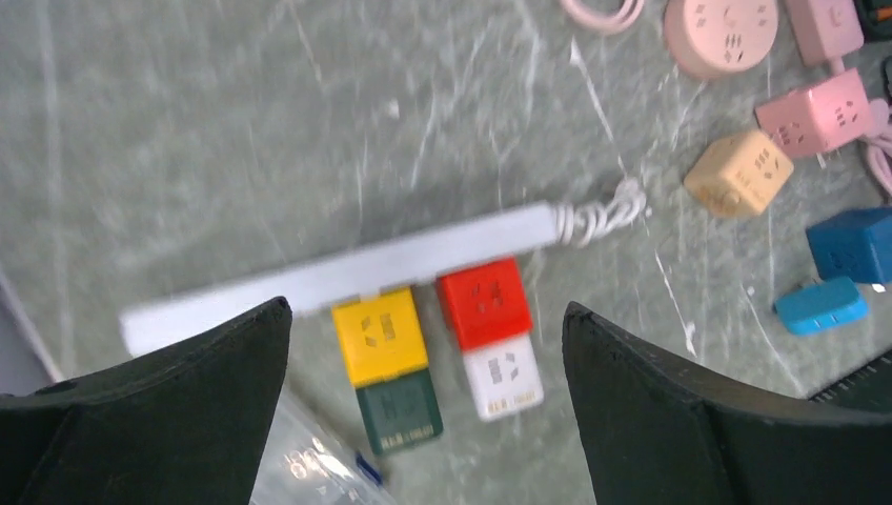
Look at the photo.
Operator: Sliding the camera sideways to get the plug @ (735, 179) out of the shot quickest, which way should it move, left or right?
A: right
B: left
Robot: B: left
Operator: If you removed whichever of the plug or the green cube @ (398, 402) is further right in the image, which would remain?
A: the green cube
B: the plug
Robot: A: the green cube
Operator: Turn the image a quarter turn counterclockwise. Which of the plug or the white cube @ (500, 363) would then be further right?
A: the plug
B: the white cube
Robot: B: the white cube
